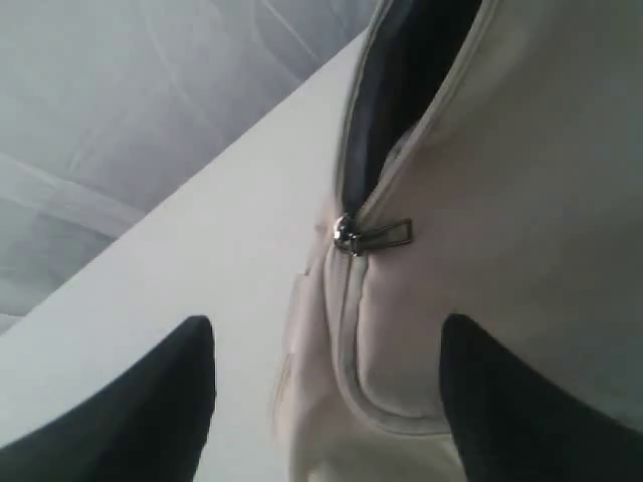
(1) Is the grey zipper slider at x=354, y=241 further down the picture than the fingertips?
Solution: no
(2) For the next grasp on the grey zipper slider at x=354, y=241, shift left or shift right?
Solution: right
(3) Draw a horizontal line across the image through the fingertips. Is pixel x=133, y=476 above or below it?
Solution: below
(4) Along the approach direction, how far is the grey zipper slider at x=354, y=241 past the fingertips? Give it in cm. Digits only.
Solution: 8.7
